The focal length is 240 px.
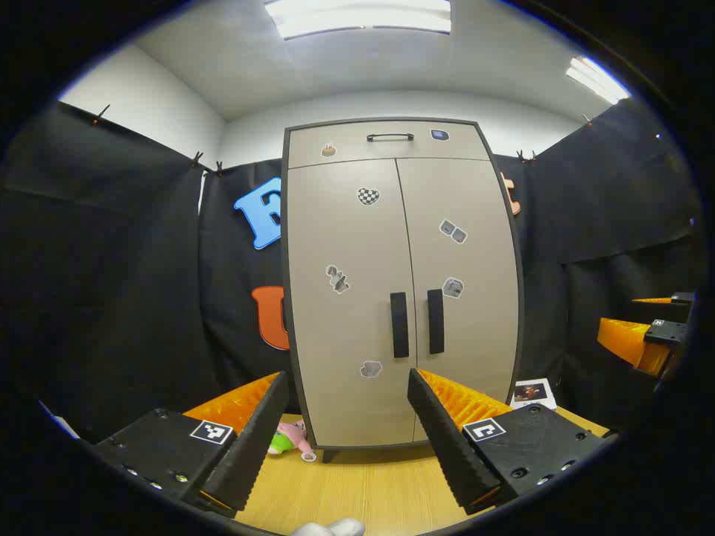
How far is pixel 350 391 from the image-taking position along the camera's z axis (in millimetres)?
450

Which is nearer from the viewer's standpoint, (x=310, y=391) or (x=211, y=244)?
(x=310, y=391)

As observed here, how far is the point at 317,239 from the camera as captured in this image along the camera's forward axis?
0.468 meters

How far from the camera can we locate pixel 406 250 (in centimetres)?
47.2

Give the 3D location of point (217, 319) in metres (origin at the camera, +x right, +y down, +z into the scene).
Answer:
(-0.576, 0.240, 0.838)

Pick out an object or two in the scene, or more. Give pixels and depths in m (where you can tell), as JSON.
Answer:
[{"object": "small pink toy", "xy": [291, 438], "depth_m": 0.522}, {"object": "shoe cabinet", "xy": [403, 283], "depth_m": 0.466}, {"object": "light wooden table", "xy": [362, 491]}, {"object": "drawer", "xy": [388, 143], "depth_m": 0.494}]

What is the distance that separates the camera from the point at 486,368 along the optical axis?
17.85 inches

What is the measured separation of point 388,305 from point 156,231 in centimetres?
83.6

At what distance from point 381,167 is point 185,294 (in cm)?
83.5

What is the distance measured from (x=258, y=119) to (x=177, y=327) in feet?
5.512

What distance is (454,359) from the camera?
0.465m

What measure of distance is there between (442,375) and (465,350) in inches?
3.26

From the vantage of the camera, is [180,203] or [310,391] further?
[180,203]

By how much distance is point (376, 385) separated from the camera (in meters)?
0.452

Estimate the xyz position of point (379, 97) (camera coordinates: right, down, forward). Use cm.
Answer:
(17.4, -143.6, 133.0)

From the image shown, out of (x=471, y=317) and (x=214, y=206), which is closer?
(x=471, y=317)

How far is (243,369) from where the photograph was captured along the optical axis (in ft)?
2.739

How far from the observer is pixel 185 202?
2.499 feet
